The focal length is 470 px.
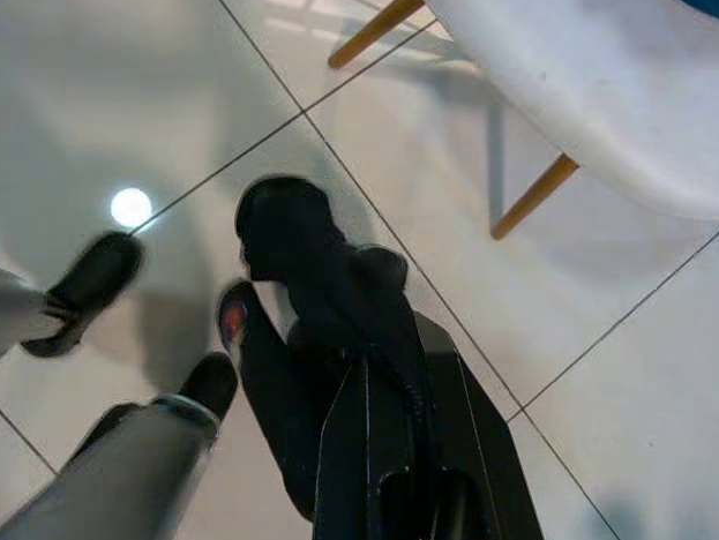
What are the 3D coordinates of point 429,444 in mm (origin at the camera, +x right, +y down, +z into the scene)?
(10, 26, 68)

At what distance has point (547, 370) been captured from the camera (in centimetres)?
73.6

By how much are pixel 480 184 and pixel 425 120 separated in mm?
127

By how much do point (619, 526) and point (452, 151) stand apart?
2.209 feet

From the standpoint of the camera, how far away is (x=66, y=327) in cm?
50.8

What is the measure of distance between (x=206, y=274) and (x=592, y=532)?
0.737 meters

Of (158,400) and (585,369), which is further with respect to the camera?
(585,369)

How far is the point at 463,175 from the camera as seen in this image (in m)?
0.695

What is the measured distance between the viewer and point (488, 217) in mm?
699

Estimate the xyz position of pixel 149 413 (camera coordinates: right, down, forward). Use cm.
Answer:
(-14.1, 9.7, 31.3)

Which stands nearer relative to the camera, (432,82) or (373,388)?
(373,388)

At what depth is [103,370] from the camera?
0.625 metres

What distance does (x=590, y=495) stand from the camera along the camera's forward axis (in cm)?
76.2

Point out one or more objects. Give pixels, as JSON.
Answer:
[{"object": "black garment", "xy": [311, 264]}]

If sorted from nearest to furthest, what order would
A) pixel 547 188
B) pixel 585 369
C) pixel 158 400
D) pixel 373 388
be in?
pixel 373 388
pixel 158 400
pixel 547 188
pixel 585 369

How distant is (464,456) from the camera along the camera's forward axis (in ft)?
0.219

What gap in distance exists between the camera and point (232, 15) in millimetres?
669

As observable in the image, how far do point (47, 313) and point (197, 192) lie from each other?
0.268 m
